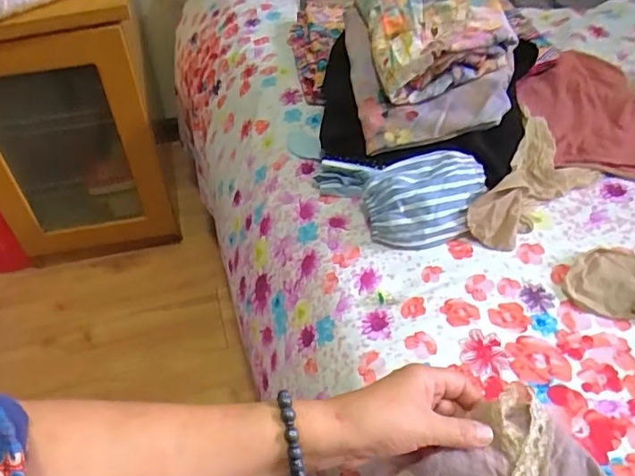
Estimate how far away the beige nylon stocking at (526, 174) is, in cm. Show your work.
Edge pixels: (555, 144), (468, 233)
Physical span ≈ 13.5 cm
Span in the image = √((555 − 468)² + (233 − 144)²) = 124 px
Focal length ≈ 530 px
Distance = focal length × physical span / span in the image = 530 × 13.5 / 124 = 57.7 cm
